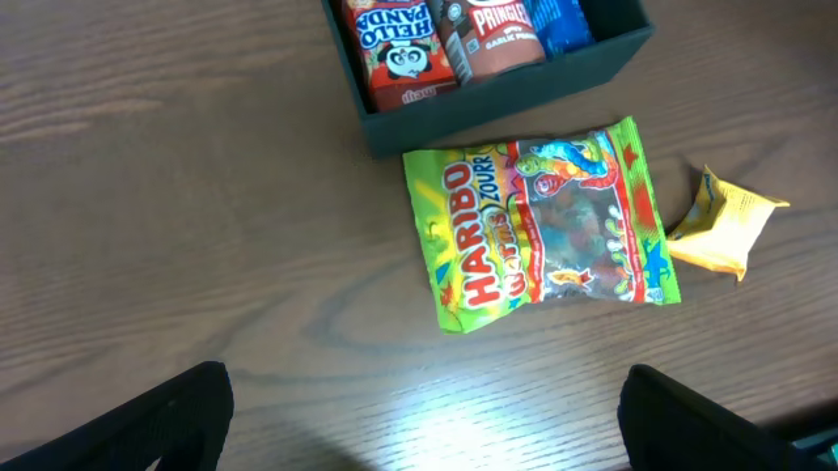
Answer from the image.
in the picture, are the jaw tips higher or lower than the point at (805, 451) higher
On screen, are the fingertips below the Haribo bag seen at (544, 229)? yes
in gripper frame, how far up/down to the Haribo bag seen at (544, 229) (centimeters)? down 5.5 centimetres
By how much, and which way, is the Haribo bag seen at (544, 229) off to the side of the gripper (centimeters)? right 8.5 centimetres
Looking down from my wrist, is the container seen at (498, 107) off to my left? no
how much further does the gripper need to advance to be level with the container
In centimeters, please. approximately 25.8 centimetres
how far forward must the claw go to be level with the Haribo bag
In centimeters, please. approximately 19.9 centimetres
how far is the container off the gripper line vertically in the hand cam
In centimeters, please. up 1.8 centimetres
